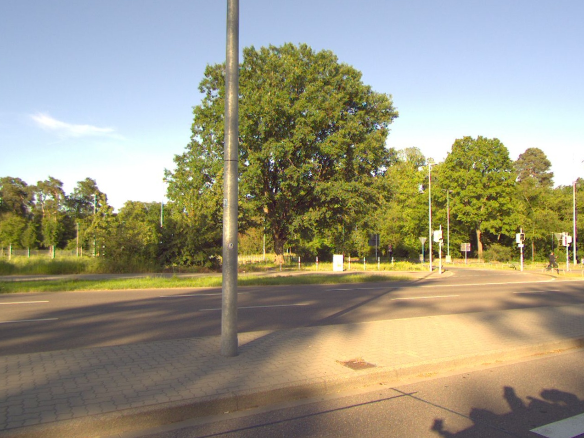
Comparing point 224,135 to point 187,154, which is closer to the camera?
point 224,135

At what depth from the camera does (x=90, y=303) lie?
1040cm

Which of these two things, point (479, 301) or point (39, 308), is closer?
point (39, 308)

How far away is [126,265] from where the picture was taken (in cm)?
2445

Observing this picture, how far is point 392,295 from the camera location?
43.2ft

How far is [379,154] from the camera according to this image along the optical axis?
4158 centimetres

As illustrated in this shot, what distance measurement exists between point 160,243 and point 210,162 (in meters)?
16.2

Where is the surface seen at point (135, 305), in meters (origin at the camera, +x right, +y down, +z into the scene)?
(-3.65, 1.93, 10.30)

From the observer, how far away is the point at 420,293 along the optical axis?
45.9 ft

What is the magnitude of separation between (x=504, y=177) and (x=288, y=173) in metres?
50.7

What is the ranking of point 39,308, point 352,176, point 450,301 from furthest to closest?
point 352,176 → point 450,301 → point 39,308

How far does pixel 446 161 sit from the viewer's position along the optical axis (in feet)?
262

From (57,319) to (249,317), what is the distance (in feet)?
11.6

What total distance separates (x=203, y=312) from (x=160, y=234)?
719 inches

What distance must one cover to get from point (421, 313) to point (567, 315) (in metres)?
2.93

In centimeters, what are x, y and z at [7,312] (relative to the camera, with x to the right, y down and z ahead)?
(-577, 181, 888)

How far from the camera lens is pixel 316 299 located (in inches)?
475

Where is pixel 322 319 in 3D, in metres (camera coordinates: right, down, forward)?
(0.56, 1.84, 8.54)

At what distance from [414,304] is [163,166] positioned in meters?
36.9

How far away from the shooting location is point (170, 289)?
580 inches

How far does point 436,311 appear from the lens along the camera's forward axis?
29.6 feet

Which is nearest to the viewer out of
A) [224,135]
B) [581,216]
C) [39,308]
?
[224,135]

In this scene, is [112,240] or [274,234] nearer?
[112,240]
